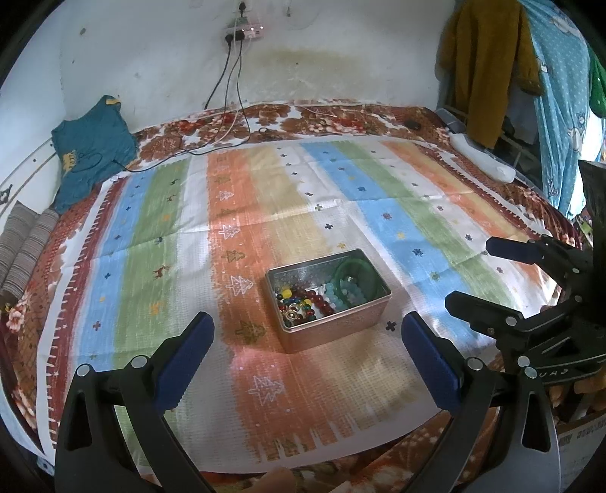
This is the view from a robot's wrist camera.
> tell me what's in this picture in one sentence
an open silver tin of colorful beads and bracelets sits on a striped mat with star prints over a floral sheet, with black and blue gripper fingers in front and clothes hanging at the back right.
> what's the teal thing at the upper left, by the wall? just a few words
a teal pillow or cushion
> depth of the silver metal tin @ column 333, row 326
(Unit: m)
0.261
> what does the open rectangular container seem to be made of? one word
metal
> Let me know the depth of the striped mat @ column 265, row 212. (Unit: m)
0.473
